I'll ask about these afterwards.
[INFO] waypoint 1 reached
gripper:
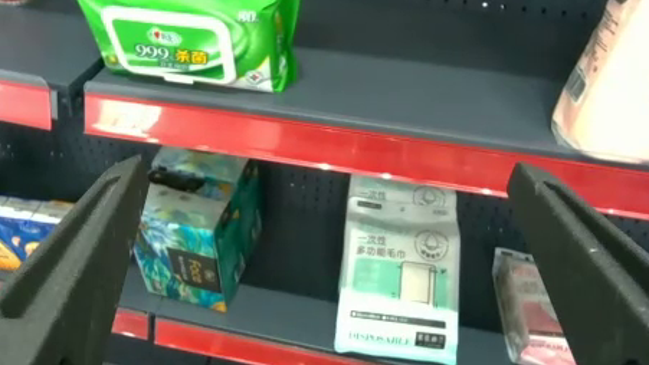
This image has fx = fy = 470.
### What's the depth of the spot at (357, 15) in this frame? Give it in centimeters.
about 58.5 cm

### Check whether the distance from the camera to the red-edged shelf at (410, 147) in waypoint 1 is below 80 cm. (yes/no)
yes

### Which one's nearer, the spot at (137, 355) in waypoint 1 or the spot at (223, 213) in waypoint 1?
the spot at (223, 213) in waypoint 1

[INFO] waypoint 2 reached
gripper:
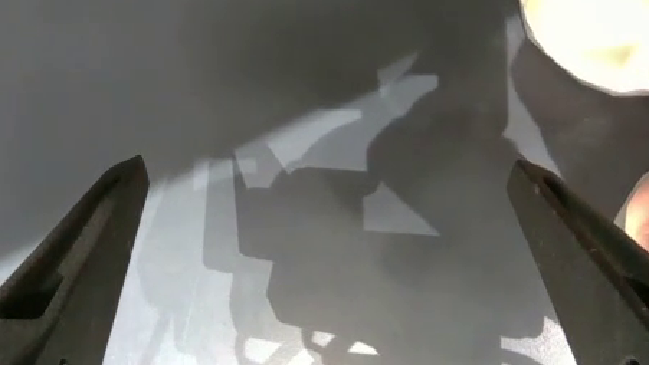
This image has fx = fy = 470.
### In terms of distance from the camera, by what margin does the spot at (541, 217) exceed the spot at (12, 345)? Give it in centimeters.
about 4.5 cm

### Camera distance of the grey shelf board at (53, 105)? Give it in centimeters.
about 20.9 cm

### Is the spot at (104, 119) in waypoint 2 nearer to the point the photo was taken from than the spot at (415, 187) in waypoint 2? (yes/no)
no

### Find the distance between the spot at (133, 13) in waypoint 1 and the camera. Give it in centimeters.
about 37.8 cm

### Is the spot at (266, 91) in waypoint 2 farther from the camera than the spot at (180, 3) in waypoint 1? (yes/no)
no

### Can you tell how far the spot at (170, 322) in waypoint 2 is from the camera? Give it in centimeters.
about 17.8 cm

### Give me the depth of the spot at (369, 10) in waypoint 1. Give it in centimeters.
about 59.8 cm

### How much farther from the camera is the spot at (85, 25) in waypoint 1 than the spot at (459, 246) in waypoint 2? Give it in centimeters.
34.2 cm

